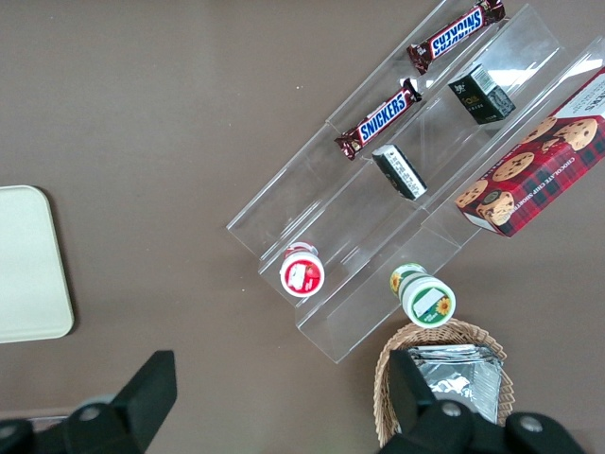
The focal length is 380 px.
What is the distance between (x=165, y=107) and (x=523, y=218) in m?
0.496

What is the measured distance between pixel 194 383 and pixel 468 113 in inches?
24.53

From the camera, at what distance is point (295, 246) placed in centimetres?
48.2

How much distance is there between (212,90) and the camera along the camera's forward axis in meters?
0.562

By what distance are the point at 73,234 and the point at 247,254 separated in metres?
0.273

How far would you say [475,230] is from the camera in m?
0.520

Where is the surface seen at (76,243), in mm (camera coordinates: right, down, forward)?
(-368, 31, 598)

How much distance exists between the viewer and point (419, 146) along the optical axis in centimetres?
58.7

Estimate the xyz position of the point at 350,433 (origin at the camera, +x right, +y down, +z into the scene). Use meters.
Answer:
(0.074, 0.369, 0.664)

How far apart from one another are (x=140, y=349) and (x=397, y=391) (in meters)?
0.622

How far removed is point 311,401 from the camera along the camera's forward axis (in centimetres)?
65.2

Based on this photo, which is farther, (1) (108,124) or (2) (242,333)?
(2) (242,333)

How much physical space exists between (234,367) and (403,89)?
0.511 metres

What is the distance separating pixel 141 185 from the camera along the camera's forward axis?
58.4cm

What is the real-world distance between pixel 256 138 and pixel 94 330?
416 millimetres

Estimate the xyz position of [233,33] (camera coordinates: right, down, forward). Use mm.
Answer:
(-110, -279, 551)

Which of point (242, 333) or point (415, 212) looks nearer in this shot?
point (415, 212)

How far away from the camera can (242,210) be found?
1.947ft

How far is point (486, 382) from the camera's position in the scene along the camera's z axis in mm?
568

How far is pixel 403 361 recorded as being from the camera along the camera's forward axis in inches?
5.07

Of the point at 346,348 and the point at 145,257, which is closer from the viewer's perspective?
the point at 346,348
